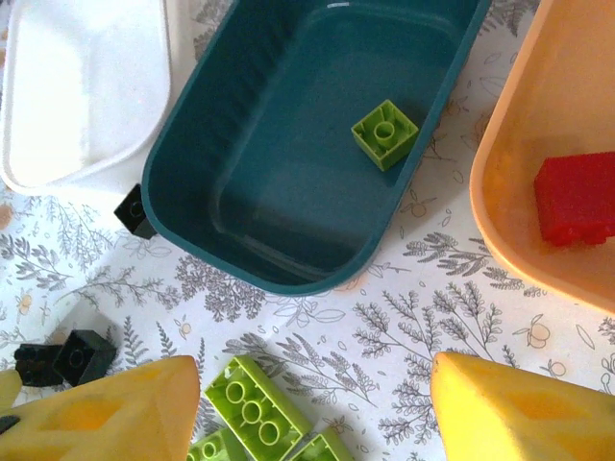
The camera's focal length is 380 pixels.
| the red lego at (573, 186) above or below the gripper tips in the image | Above |
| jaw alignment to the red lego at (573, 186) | Right by 0.14 m, then up by 0.01 m |
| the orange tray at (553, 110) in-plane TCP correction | Right by 0.15 m, then up by 0.04 m |
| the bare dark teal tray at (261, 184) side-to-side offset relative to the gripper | Left by 0.04 m |
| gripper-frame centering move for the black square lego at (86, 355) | Left by 0.17 m, then down by 0.13 m |
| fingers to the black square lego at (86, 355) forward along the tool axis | 0.14 m |
